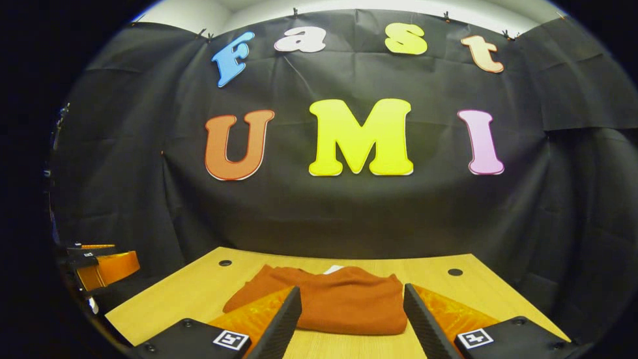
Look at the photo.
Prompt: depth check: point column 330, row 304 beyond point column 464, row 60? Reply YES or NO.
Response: NO.

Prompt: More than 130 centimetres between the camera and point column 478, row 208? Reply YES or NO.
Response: NO.

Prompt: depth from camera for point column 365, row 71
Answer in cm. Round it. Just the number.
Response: 73

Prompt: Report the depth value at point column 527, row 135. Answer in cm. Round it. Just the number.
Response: 55

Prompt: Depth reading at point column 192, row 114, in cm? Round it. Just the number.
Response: 78

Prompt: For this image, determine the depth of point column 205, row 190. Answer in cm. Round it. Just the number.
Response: 77

